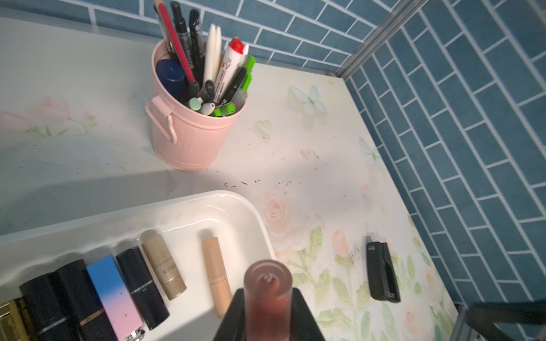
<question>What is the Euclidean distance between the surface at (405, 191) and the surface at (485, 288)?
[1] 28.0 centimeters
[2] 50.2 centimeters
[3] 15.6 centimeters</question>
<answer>1</answer>
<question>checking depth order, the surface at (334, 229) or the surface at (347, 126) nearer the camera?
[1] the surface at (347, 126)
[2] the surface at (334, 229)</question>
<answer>2</answer>
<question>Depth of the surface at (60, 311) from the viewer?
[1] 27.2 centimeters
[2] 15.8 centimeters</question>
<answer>2</answer>
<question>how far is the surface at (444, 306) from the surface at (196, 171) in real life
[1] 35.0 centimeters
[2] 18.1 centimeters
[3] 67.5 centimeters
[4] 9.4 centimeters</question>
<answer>3</answer>
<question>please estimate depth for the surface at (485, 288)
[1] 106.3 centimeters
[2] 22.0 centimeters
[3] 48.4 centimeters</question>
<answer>3</answer>
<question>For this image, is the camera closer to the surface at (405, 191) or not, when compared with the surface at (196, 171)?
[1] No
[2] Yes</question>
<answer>1</answer>
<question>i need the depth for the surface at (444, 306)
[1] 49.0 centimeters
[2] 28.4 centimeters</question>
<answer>1</answer>
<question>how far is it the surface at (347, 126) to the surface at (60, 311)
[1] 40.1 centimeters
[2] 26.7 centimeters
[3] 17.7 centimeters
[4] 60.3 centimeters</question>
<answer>4</answer>
